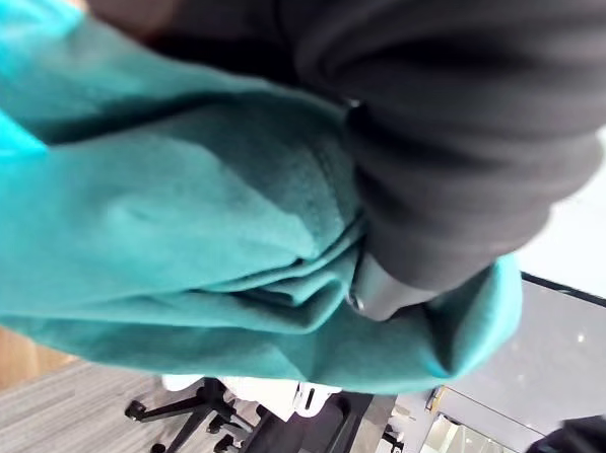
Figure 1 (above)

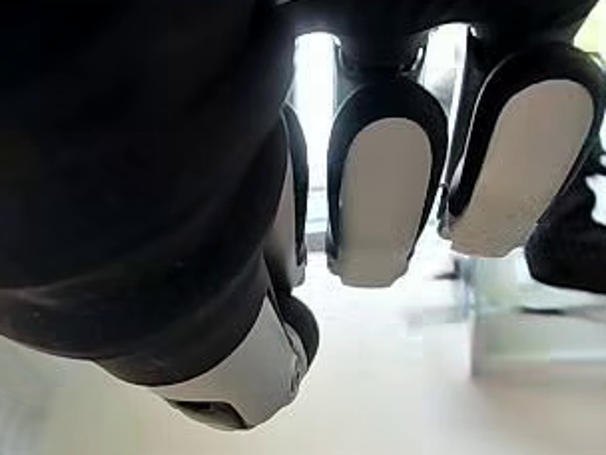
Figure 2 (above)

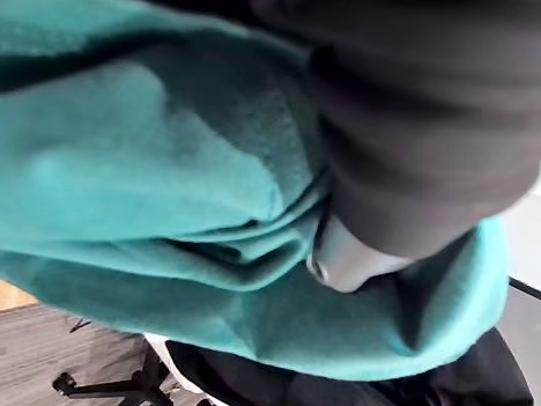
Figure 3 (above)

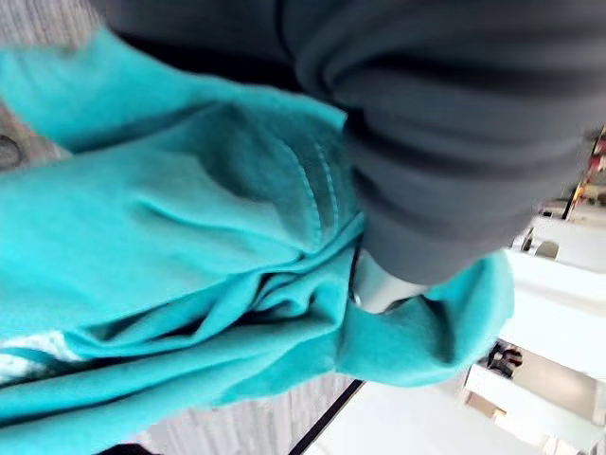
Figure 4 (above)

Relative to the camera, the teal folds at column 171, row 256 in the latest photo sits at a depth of 7.6 cm.
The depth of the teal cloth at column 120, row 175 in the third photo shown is 7.4 cm.
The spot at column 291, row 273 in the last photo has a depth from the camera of 8.6 cm.
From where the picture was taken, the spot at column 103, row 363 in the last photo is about 8.3 cm away.
